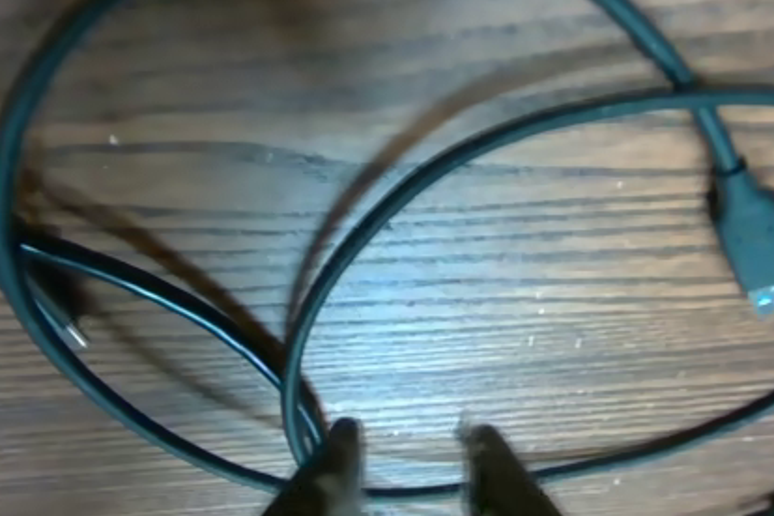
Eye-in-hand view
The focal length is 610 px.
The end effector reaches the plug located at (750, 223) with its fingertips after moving 7.1 cm right, 1.8 cm up and 4.7 cm forward.
